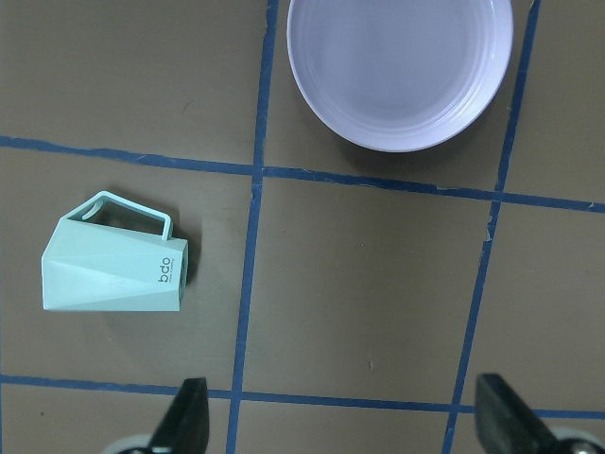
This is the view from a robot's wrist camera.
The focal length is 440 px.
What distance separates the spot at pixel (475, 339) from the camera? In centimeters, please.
About 47.5 cm.
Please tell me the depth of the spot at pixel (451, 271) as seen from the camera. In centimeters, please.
About 45.7 cm.
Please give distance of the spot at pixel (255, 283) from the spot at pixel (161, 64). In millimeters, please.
About 223 mm.
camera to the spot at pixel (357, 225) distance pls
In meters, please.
About 0.439 m.
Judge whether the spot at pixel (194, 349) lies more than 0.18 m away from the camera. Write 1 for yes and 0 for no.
1
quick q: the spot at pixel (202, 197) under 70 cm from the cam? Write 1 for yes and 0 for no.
1
